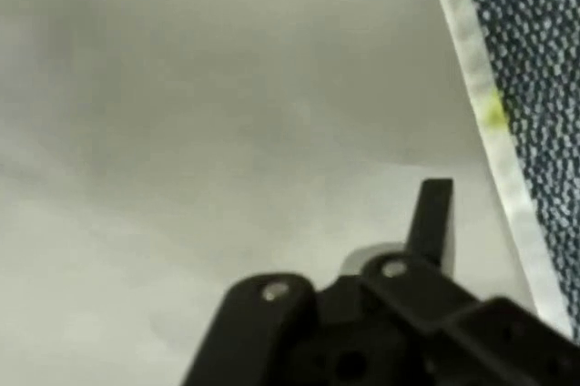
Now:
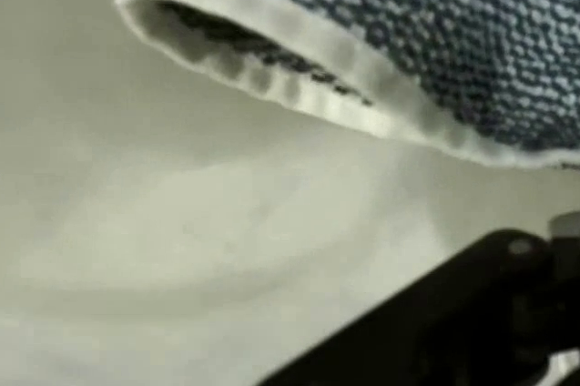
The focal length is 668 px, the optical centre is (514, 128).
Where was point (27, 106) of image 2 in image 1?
[281, 62]
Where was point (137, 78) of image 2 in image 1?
[383, 64]
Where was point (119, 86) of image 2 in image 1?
[366, 66]
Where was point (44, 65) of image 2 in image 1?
[310, 29]
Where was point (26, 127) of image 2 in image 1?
[273, 81]
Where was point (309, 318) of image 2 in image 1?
hidden
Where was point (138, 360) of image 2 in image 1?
hidden
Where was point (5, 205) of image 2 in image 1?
[228, 146]
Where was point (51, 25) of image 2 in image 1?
out of view
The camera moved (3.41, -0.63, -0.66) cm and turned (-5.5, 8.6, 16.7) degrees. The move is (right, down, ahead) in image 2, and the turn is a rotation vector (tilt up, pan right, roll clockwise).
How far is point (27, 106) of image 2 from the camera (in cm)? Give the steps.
In image 1: (281, 62)
Lens distortion: small
Corrected for the turn = (281, 62) rotated by (5.5, -8.6, -16.7) degrees = (140, 82)
Shift in x = 140 - 27 = 113 px
Pixels from centre = 140 - 514 = -374 px
Depth = (focal length * move right - pixels from centre * move ahead) / shift = (668 * 3.41 - (-374) * (-0.66)) / 113 = (2277.88 - 246.84) / 113 = 2031.04 / 113 = 18.0 cm
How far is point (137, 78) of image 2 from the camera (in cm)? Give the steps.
In image 1: (383, 64)
Lens distortion: small
Corrected for the turn = (383, 64) rotated by (5.5, -8.6, -16.7) degrees = (251, 53)
Shift in x = 251 - 137 = 114 px
Pixels from centre = 251 - 514 = -263 px
Depth = (focal length * move right - pixels from centre * move ahead) / shift = (668 * 3.41 - (-263) * (-0.66)) / 114 = (2277.88 - 173.58) / 114 = 2104.3 / 114 = 18.5 cm
